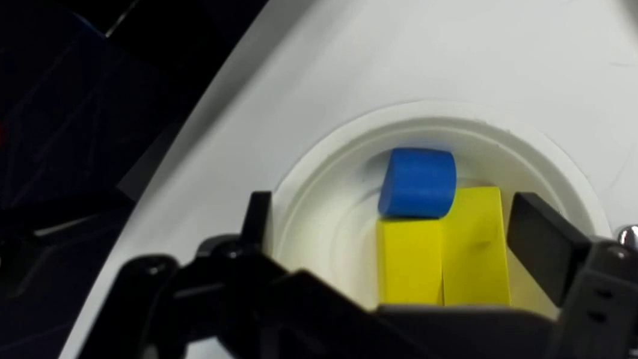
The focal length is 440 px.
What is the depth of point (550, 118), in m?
0.240
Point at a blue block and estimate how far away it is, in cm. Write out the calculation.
Location: (417, 183)
Edge pixels: (383, 181), (456, 186)
Apparent size = √((456 - 383)² + (186 - 181)²) = 73 px
True size ≈ 3.4 cm
Distance from the camera = focal length × true size / apparent size = 440 × 3.4 / 73 = 20.5 cm
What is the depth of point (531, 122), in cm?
23.9
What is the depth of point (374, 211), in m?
0.235
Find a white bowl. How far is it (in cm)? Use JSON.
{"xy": [429, 112], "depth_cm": 18.4}
